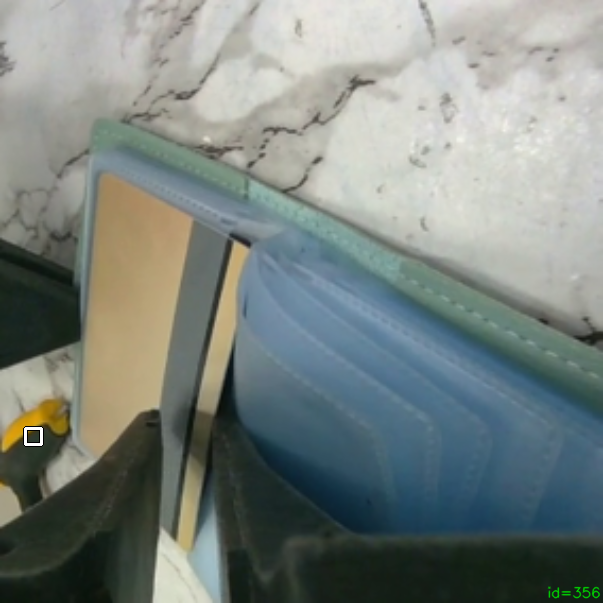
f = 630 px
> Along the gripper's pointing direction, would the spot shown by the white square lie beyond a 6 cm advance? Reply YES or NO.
NO.
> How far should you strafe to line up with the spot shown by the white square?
Close to 6.0 cm to the left.
